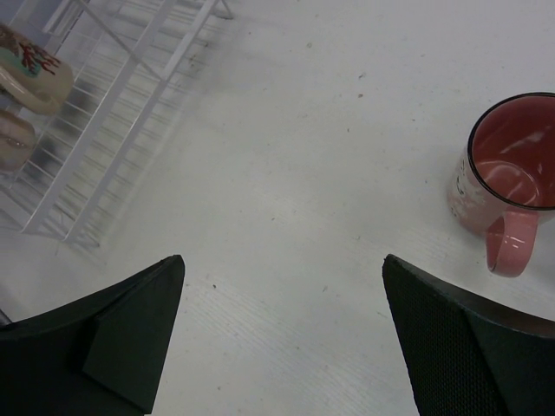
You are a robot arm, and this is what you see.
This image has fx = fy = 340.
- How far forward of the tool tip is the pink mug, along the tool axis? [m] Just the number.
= 0.164
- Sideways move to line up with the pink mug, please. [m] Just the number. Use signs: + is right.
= 0.207
